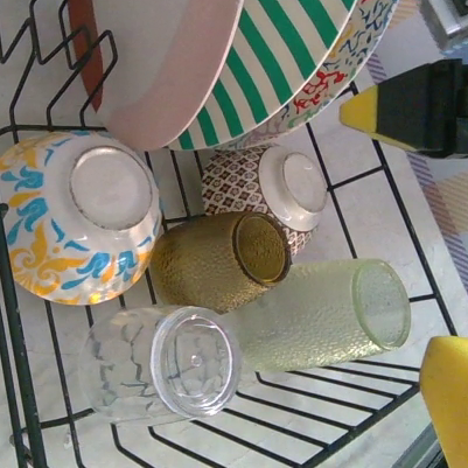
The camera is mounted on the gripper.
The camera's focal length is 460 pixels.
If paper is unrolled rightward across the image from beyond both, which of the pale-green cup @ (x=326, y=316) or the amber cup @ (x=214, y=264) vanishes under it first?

the amber cup

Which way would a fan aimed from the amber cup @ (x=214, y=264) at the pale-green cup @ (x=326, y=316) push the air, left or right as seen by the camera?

right

